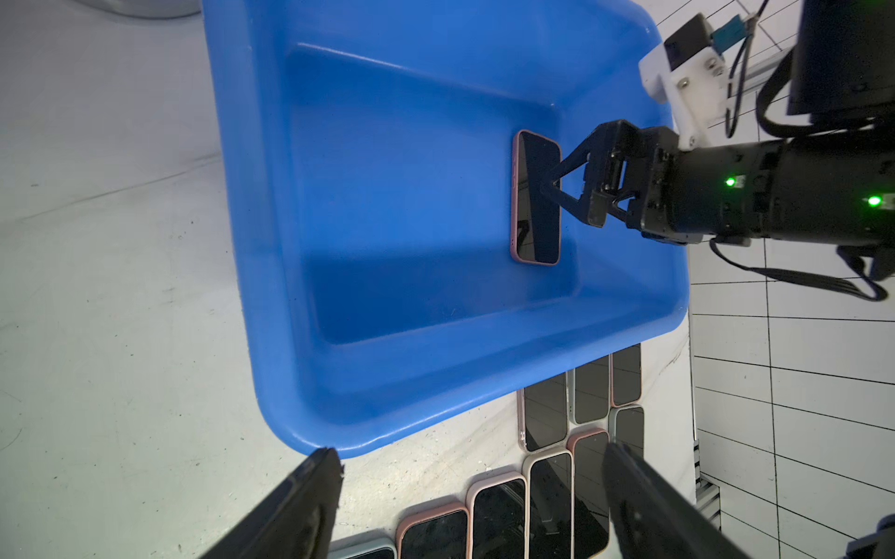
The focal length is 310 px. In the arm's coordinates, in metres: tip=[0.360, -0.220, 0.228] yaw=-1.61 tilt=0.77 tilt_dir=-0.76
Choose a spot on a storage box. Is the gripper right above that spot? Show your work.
Storage box: pixel (251, 232)
Spot straight below the gripper: (329, 359)
Error right in the picture ≈ -0.057 m
Error up in the picture ≈ 0.074 m
Picture right, in the arm's axes = (cos(yaw), sin(yaw)) = (cos(-1.61), sin(-1.61)) = (-0.039, -0.999)
Picture up, in the arm's axes = (-sin(yaw), cos(yaw)) = (0.999, -0.039)
Move = error right * picture right + error up * picture up = -0.057 * (-0.039, -0.999) + 0.074 * (0.999, -0.039) = (0.076, 0.054) m
New position = tip + move = (0.360, -0.220) + (0.076, 0.054) = (0.436, -0.166) m
Length of the move = sqrt(0.076^2 + 0.054^2) = 0.093 m
Lined up (within 0.02 m)? 0.093 >= 0.02, so no
